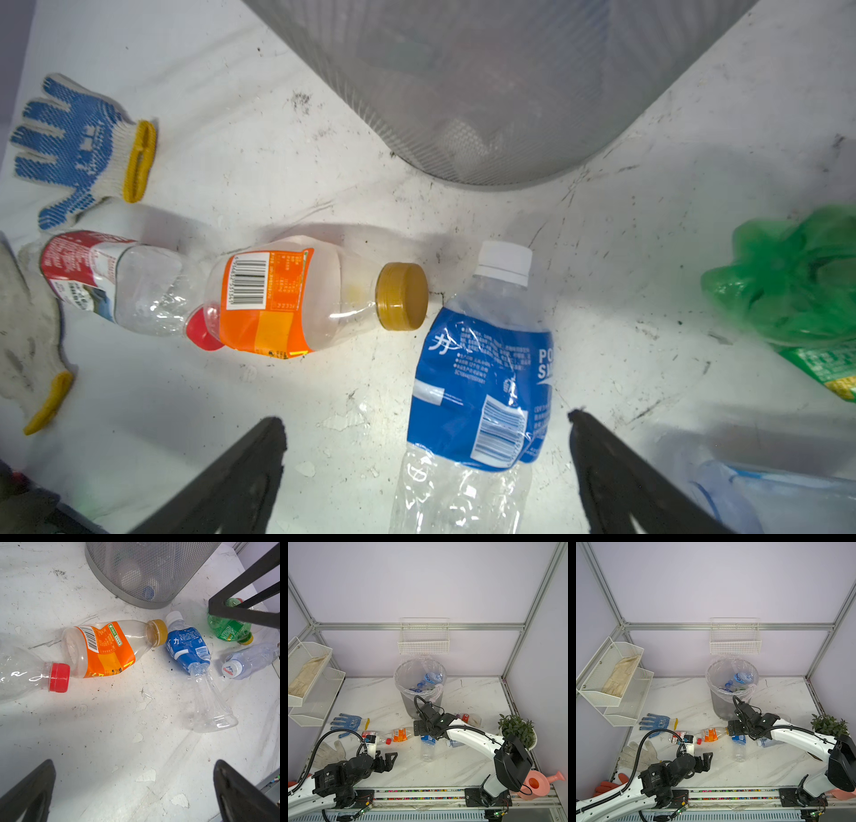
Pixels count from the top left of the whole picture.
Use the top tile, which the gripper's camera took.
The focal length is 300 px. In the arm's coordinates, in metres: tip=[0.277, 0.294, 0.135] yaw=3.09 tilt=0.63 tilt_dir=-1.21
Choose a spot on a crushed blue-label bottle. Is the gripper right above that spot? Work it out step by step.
Crushed blue-label bottle: pixel (481, 383)
Where the gripper would land: (456, 372)
Gap right in the image ≈ 0.013 m
Gap up in the image ≈ -0.004 m
Image right, in the arm's axes = (cos(yaw), sin(yaw)) = (cos(3.09), sin(3.09)) = (-0.999, 0.052)
Image up, in the arm's axes = (-sin(yaw), cos(yaw)) = (-0.052, -0.999)
Move = gap right · image right + gap up · image up = 0.013 · (-0.999, 0.052) + (-0.004) · (-0.052, -0.999) = (-0.013, 0.005) m
Goal = tip + move = (0.277, 0.294) + (-0.013, 0.005) = (0.264, 0.299) m
Length of the move = √((-0.013)² + 0.005²) = 0.014 m
Lined up (within 0.02 m)? 0.014 < 0.02, so yes
